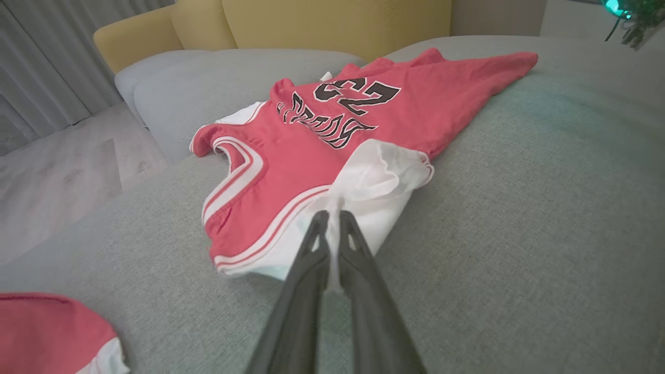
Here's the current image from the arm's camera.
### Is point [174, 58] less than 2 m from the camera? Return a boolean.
True

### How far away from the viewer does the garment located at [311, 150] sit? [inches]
That's 9.1 in.

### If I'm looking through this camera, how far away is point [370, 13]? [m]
0.672 m from the camera.

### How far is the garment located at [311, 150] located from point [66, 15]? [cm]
Around 357.7 cm, point to point.

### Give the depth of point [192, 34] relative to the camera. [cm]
About 178.9 cm from the camera.

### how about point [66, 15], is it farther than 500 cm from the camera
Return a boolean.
False

